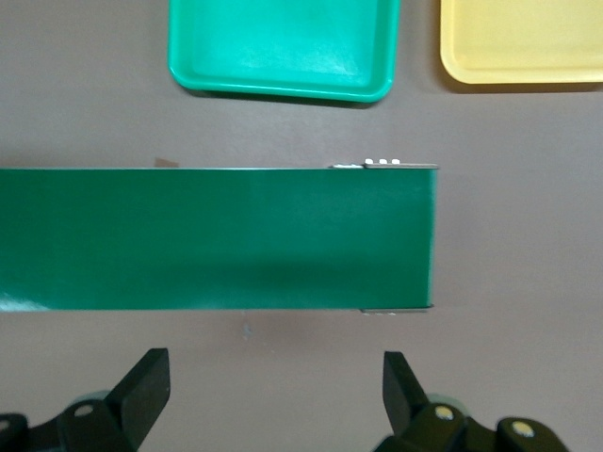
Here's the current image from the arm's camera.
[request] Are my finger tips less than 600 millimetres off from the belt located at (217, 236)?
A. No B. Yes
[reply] B
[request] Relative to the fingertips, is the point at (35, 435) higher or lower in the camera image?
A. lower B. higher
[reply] A
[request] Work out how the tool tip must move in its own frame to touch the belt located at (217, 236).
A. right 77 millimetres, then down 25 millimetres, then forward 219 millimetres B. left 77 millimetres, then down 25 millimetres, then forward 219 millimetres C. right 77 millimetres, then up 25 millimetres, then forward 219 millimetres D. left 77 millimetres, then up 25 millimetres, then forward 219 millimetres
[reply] D
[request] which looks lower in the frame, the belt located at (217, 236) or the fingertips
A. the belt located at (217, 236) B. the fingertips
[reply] B
